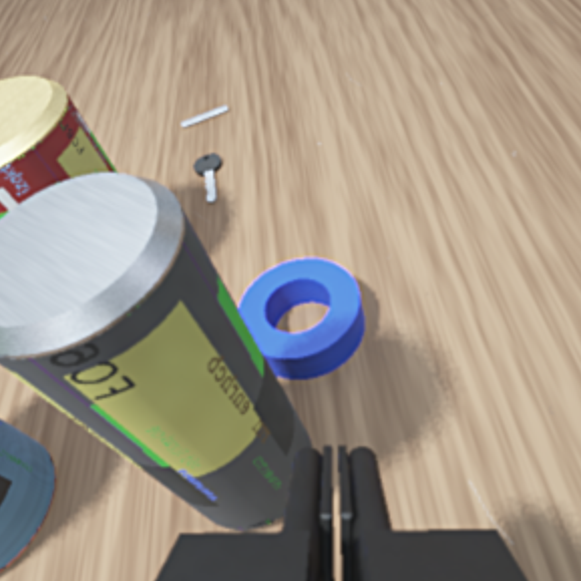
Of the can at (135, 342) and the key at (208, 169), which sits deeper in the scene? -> The key
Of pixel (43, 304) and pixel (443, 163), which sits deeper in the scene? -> Pixel (443, 163)
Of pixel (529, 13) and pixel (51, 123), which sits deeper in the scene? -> Pixel (529, 13)
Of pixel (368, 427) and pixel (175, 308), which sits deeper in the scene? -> Pixel (368, 427)
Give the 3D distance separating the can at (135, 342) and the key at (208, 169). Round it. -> 27 centimetres
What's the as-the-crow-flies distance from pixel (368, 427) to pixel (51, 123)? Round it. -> 18 centimetres
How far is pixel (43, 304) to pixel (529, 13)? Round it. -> 41 centimetres
